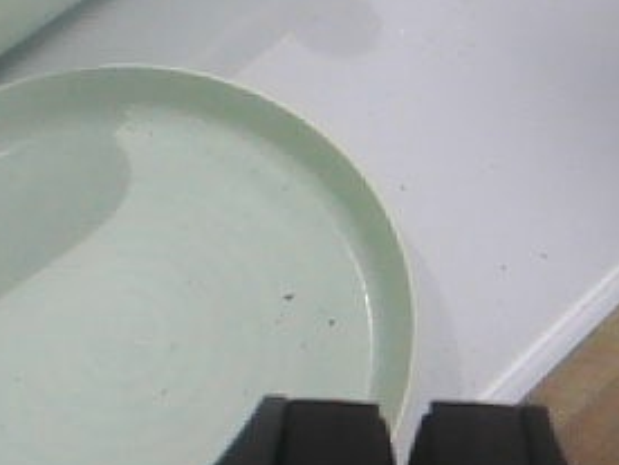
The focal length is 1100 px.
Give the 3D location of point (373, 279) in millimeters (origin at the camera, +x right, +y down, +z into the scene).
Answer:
(21, 16, 363)

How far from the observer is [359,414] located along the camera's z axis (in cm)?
11.2

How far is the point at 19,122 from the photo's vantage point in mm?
379

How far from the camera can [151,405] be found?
346 mm

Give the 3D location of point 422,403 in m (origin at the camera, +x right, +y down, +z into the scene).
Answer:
(0.037, 0.055, 0.354)

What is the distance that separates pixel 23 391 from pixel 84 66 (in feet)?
0.41

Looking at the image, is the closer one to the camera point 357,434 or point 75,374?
point 357,434

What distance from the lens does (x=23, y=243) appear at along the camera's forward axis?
1.207 feet

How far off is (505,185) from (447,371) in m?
0.07

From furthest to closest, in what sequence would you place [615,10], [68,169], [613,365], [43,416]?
[613,365], [615,10], [68,169], [43,416]

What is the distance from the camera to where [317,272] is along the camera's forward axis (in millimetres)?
367

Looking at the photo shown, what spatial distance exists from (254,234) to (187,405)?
0.06m

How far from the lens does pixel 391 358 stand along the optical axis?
35.0 centimetres

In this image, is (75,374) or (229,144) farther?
(229,144)

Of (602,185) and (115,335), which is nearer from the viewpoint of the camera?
(115,335)

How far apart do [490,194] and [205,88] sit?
106mm

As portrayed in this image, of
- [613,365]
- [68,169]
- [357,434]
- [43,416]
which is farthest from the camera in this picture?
[613,365]

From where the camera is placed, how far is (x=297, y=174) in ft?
1.25

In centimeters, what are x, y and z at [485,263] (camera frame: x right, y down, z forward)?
(6.1, 1.1, 37.6)

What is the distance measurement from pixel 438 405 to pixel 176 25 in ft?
1.06

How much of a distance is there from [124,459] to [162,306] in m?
0.05

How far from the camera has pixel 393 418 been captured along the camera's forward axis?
0.34 metres

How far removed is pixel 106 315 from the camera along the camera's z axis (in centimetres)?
35.8
